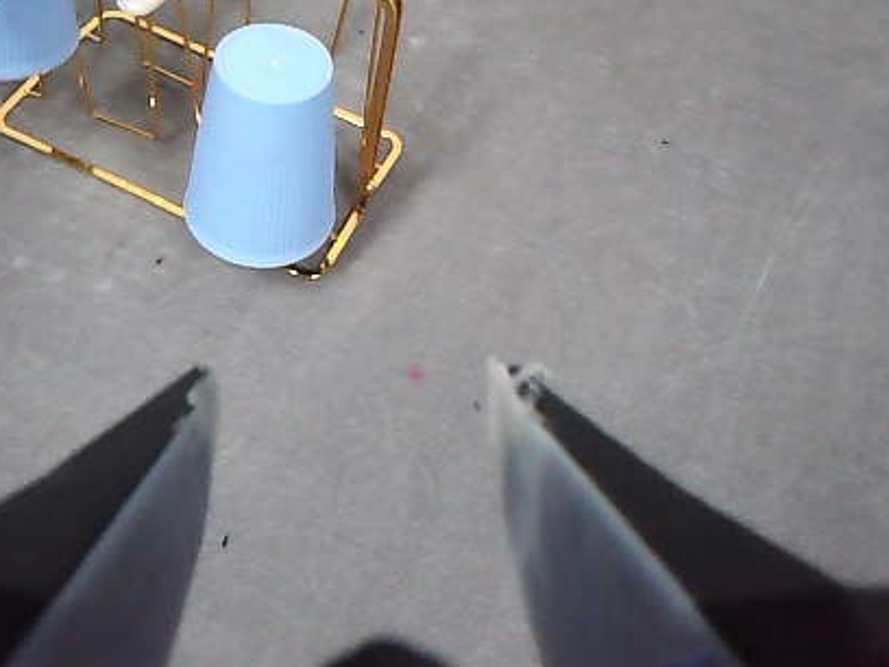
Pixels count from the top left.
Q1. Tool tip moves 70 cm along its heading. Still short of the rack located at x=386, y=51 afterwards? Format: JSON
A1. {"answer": false}

